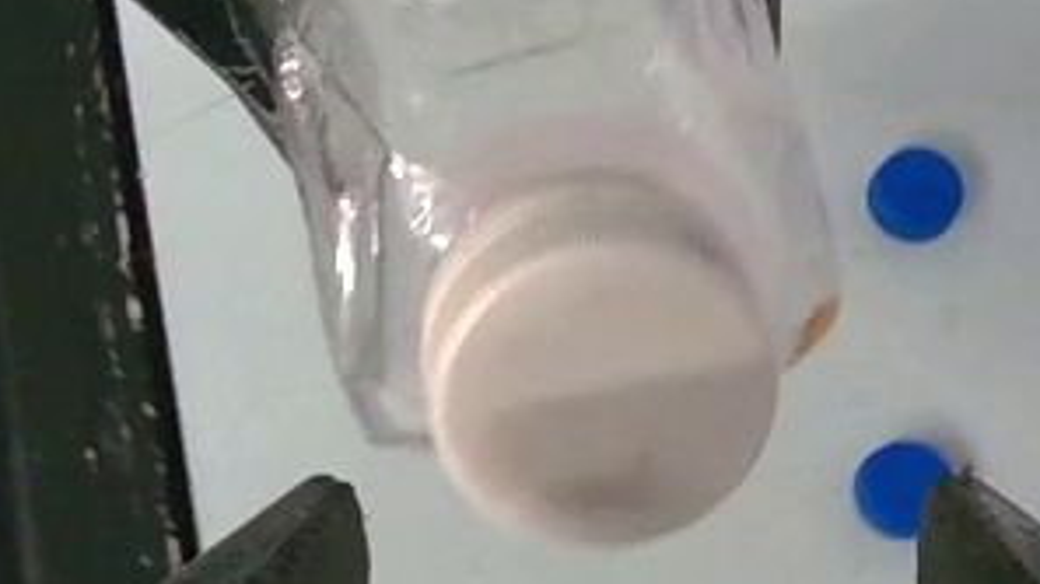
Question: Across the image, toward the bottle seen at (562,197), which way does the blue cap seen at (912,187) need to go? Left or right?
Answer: left

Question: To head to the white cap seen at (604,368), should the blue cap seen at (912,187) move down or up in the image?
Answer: down

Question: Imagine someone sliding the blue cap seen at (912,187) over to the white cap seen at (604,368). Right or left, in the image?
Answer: left

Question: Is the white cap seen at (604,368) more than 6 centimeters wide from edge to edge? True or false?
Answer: false

